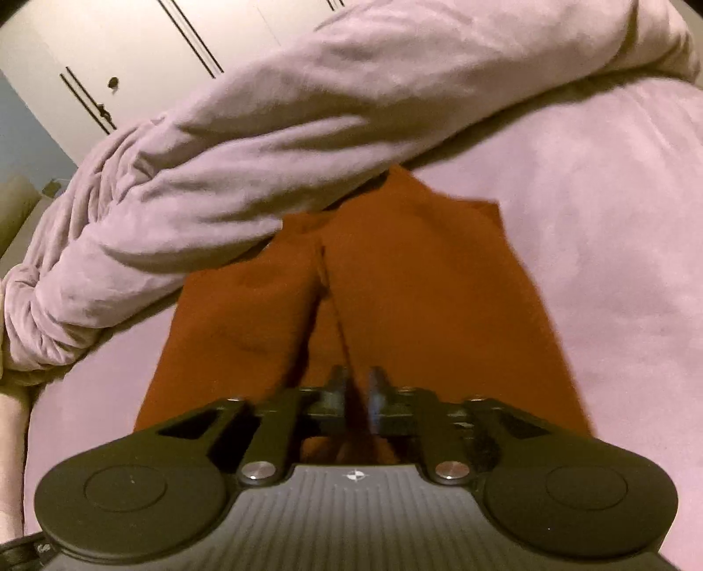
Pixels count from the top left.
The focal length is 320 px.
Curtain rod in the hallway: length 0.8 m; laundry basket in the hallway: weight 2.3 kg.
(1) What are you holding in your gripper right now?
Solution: I don't appear to be holding anything, as my jaws look empty above the rust-brown cloth.
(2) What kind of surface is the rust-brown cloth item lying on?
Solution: It is lying on a soft, pale pinkish-lavender cover that looks like bedding.
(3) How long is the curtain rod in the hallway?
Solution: The curtain rod in the hallway is 0.8 m long.
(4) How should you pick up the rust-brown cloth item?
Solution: Pinch a fold or edge of the cloth and lift it slowly, taking care not to grab the cover underneath.
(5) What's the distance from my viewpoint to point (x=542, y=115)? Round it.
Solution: It's 25 centimeters away.
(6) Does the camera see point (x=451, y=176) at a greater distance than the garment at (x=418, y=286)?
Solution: Yes
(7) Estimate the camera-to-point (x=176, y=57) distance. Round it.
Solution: 136 centimeters.
